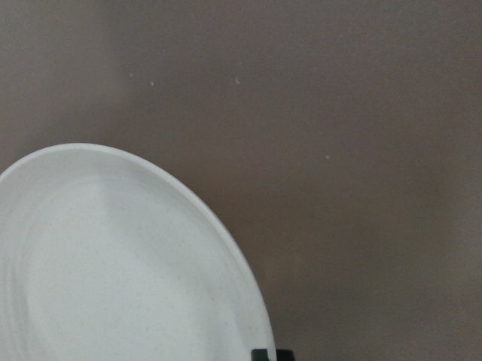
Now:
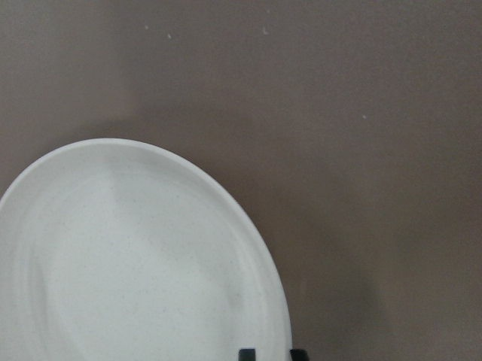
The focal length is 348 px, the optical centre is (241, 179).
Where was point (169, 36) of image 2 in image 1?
[151, 83]
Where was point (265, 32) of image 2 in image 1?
[238, 81]
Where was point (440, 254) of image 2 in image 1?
[397, 278]
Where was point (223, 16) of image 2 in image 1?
[199, 67]
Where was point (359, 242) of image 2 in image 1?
[327, 267]
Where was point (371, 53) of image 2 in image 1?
[331, 102]
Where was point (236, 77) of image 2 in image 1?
[213, 120]
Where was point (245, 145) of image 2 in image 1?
[222, 181]
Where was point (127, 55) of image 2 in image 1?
[113, 99]
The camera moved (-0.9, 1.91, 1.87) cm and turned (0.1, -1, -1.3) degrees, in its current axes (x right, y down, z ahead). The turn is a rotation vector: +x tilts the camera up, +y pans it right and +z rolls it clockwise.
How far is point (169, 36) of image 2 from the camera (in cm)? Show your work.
Same point in image 1: (151, 83)
Lens distortion: small
With the camera's turn undone = (151, 83) rotated by (-0.1, 1, 1.3) degrees = (160, 82)
Parallax in y = 82 - 36 = 46 px
Pixels from centre = 82 - 179 = -97 px
Depth = (focal length * move down - pixels from centre * move ahead) / parallax = (348 * 1.91 - (-97) * 1.87) / 46 = (664.68 - (-181.39)) / 46 = 846.07 / 46 = 18.4 cm
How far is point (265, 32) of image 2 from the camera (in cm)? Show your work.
Same point in image 1: (238, 81)
Lens distortion: small
With the camera's turn undone = (238, 81) rotated by (-0.1, 1, 1.3) degrees = (246, 82)
Parallax in y = 82 - 32 = 50 px
Pixels from centre = 82 - 179 = -97 px
Depth = (focal length * move down - pixels from centre * move ahead) / parallax = (348 * 1.91 - (-97) * 1.87) / 50 = (664.68 - (-181.39)) / 50 = 846.07 / 50 = 16.9 cm
